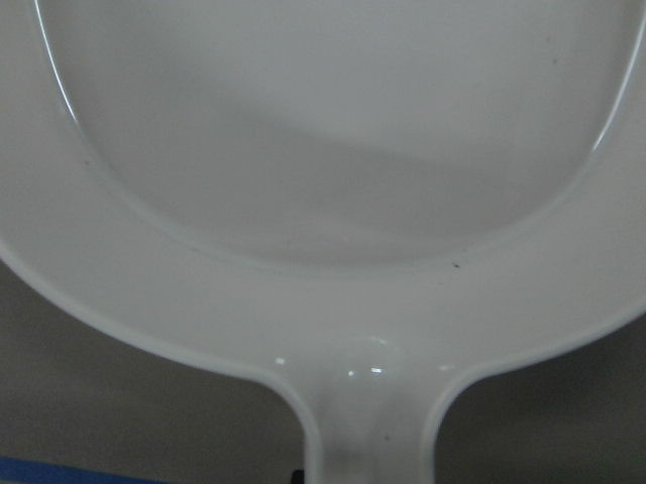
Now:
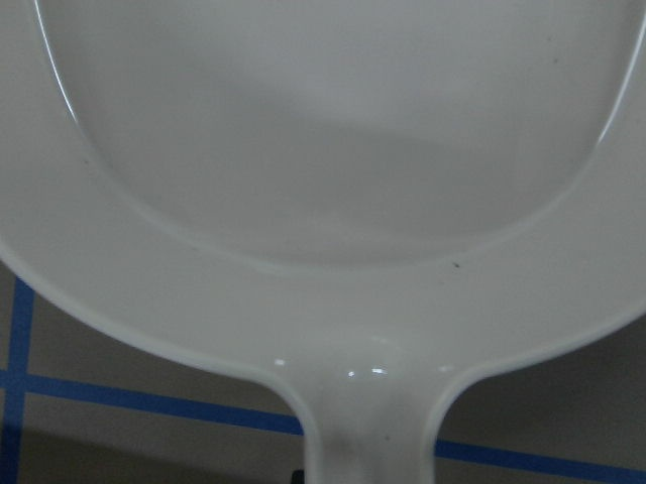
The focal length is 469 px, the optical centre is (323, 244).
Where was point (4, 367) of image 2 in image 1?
out of view
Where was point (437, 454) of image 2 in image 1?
hidden
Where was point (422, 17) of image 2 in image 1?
out of view
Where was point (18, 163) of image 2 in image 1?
out of view
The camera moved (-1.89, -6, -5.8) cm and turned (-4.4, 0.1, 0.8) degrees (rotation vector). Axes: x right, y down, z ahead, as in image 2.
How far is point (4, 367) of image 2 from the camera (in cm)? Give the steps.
Match in image 1: out of view, so can't triangulate
Depth ≈ 24.5 cm
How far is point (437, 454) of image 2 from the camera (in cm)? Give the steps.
Match in image 1: hidden, so can't triangulate
Depth ≈ 26.1 cm
